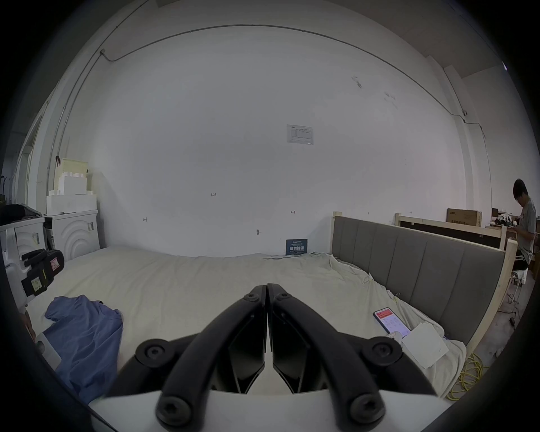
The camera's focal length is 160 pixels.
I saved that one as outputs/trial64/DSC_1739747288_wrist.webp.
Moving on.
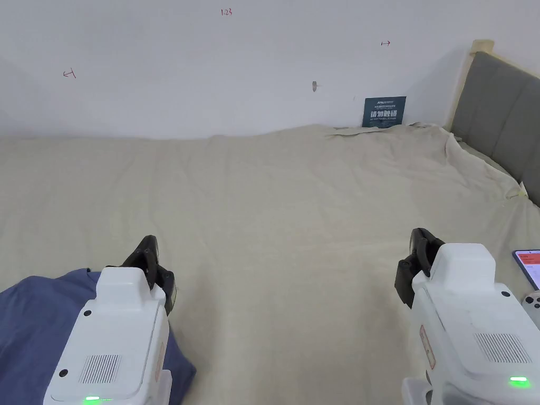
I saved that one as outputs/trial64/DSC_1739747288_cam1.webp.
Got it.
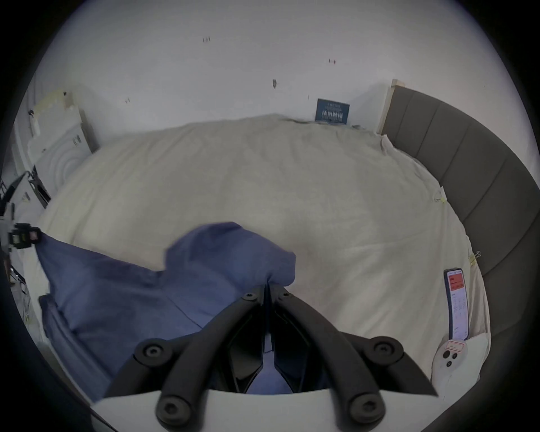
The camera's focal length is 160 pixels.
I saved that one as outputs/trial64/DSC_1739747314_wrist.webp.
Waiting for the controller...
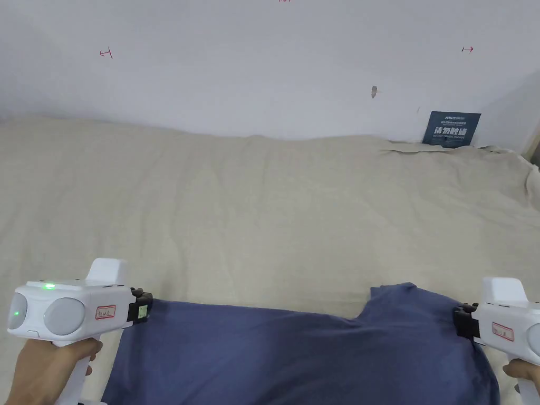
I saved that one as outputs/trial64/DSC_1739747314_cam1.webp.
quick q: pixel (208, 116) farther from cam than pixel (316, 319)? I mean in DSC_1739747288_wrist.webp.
yep
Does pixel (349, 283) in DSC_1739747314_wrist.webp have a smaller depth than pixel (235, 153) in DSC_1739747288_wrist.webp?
yep
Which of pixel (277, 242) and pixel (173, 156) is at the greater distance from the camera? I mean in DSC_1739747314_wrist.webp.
pixel (173, 156)
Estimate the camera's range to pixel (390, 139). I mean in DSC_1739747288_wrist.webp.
roughly 127.3 centimetres
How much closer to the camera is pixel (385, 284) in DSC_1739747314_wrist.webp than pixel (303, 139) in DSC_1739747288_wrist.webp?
100.0 centimetres
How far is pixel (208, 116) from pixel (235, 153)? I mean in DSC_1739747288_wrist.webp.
roughly 42.5 centimetres
